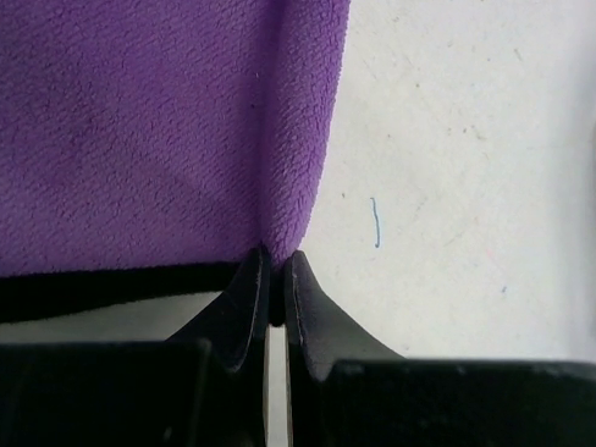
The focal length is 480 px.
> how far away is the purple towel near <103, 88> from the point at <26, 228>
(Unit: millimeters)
45 millimetres
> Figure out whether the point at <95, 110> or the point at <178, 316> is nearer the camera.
The point at <95, 110>
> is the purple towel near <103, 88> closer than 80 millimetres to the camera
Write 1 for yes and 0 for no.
0
